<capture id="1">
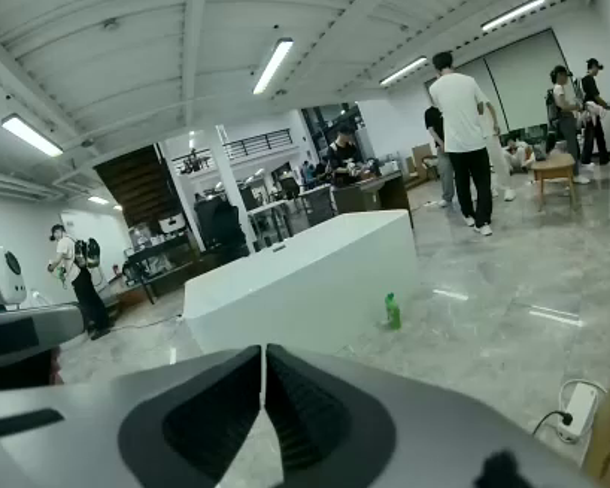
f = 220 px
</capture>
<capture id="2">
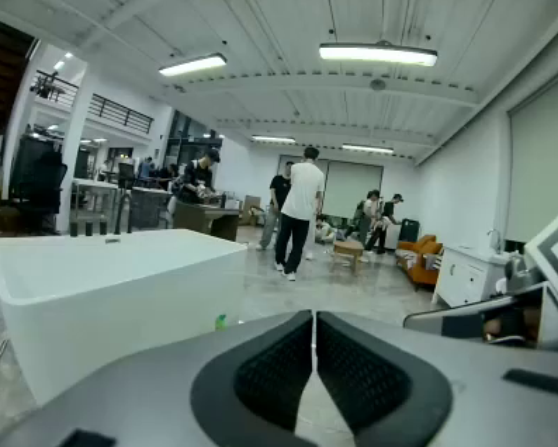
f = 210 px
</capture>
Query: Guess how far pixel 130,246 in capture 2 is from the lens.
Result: 1.19 m
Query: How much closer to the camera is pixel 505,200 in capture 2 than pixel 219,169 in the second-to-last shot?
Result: 2.20 m
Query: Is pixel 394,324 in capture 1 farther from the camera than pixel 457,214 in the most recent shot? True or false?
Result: false
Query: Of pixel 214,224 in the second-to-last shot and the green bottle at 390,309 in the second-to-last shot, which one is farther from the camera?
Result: pixel 214,224 in the second-to-last shot
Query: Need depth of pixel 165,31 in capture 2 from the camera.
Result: 2.08 m
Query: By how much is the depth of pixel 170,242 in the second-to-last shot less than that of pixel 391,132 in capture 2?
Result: 0.85 m
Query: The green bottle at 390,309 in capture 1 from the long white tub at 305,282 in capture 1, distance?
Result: 0.55 m
